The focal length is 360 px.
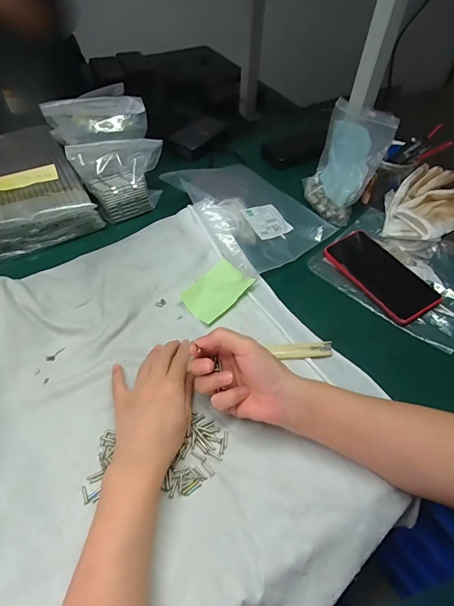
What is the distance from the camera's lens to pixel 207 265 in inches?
20.59

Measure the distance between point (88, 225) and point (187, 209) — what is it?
16.1cm

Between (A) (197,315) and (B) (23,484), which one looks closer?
(B) (23,484)

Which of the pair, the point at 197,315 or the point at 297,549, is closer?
the point at 297,549

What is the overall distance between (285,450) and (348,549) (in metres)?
0.10

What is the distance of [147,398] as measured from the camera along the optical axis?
35.9cm

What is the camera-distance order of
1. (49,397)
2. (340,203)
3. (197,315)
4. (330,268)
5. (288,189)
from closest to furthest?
(49,397) → (197,315) → (330,268) → (340,203) → (288,189)

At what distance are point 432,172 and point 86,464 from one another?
2.159 ft

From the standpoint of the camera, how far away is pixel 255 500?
33.8cm

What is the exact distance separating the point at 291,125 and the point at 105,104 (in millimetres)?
422

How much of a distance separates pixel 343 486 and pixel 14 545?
303mm

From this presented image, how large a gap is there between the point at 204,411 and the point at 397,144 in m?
0.54

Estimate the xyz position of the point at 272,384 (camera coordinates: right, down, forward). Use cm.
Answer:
(4.3, 7.7, 33.9)

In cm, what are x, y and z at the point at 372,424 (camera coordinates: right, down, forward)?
(13.2, 11.0, 32.7)

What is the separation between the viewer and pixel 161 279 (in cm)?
50.9

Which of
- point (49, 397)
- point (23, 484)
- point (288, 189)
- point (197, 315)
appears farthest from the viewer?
point (288, 189)

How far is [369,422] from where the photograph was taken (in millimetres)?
327

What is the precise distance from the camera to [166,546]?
1.029ft

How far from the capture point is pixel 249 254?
1.752 ft

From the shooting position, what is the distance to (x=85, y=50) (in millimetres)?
1038

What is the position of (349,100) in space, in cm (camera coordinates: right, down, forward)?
(20.3, -33.6, 59.5)

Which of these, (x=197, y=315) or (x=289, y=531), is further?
(x=197, y=315)

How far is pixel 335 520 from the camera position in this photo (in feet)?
1.09
